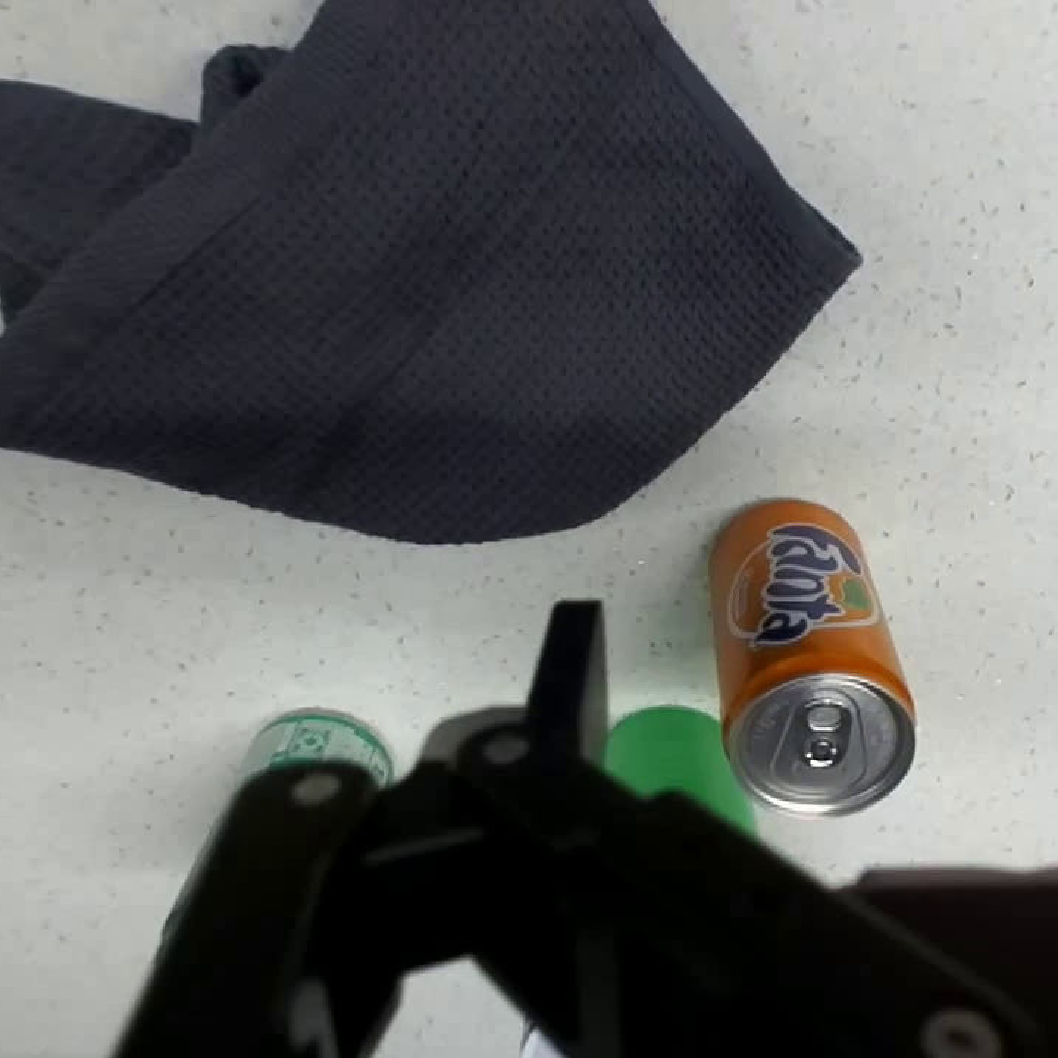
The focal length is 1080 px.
the crumpled dark cloth seen at 403,294 camera depth: 29.9 centimeters
line length the crumpled dark cloth seen at 403,294 to the upright orange Fanta can seen at 794,604: 14.5 centimeters
the upright orange Fanta can seen at 794,604 real width: 5.2 centimeters
